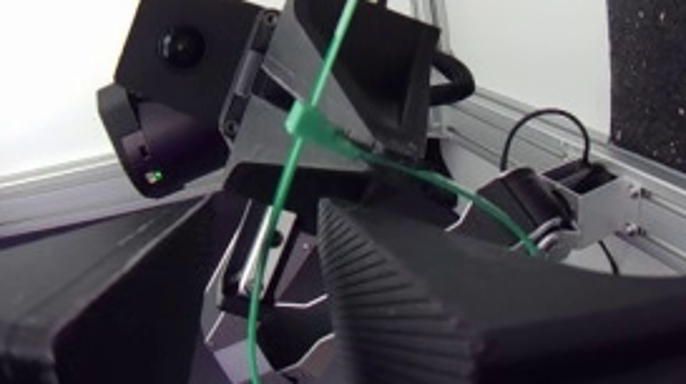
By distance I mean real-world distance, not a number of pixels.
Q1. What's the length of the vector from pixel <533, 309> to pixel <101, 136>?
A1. 778mm or so.

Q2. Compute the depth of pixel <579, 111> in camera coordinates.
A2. It's about 575mm away.

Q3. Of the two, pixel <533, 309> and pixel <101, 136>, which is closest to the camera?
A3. Pixel <533, 309> is closer to the camera.

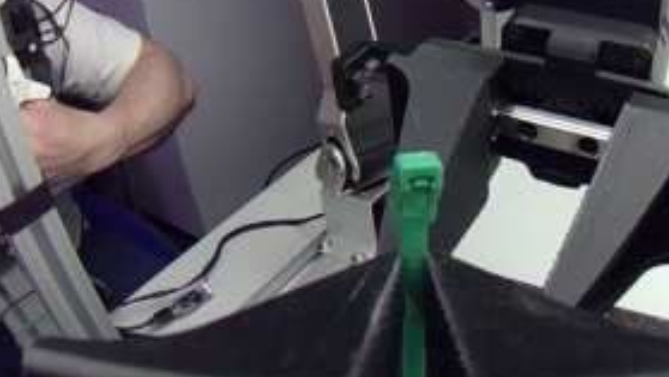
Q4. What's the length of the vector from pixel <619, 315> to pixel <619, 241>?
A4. 366mm or so.

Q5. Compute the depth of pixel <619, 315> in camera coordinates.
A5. It's about 416mm away.

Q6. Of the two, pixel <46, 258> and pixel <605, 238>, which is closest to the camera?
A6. Pixel <605, 238> is closer to the camera.

